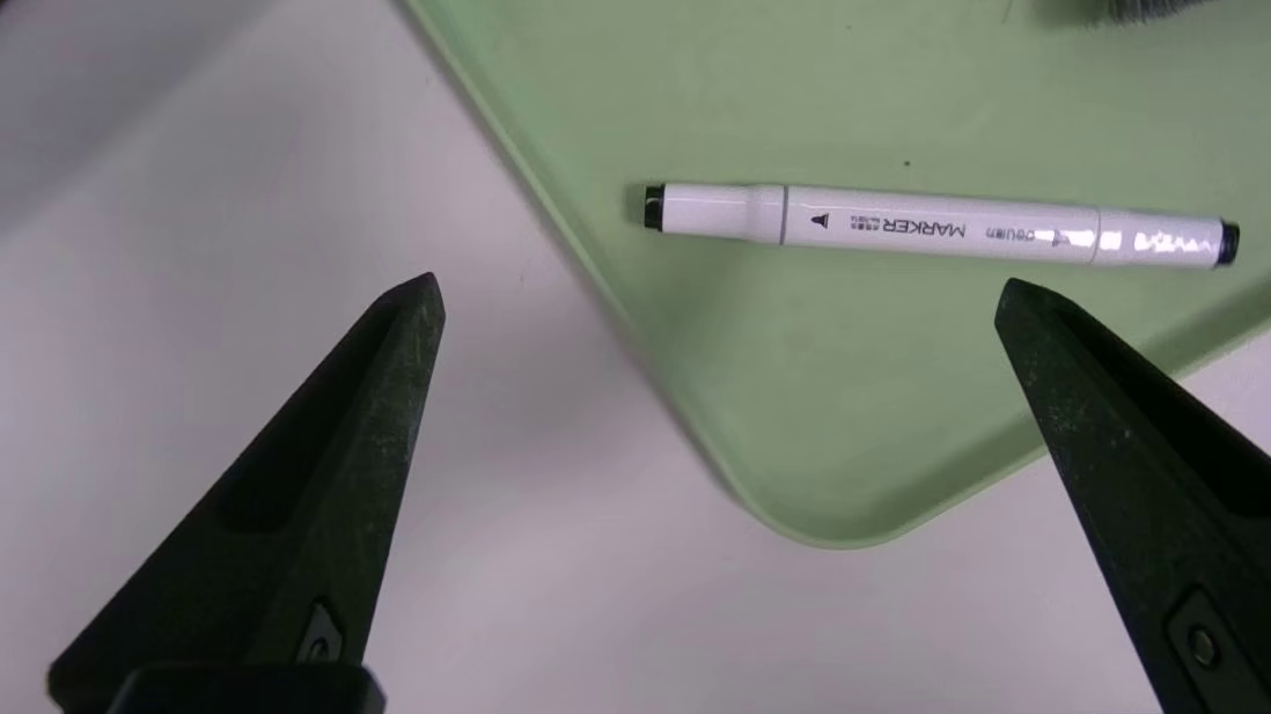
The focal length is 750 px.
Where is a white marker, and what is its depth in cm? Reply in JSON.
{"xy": [939, 225], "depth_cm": 19.0}
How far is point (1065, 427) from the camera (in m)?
0.102
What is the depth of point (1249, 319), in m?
0.202
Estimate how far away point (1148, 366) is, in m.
0.096
